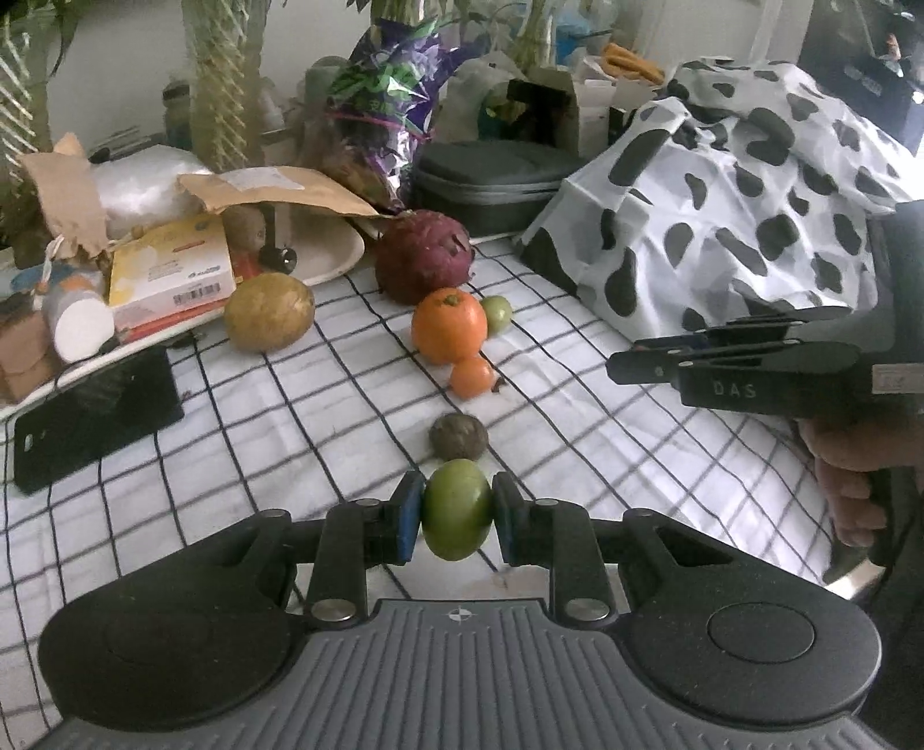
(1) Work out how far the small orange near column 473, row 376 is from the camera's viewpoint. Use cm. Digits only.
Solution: 27.6
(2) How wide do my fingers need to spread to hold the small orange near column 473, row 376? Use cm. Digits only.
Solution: 3.0
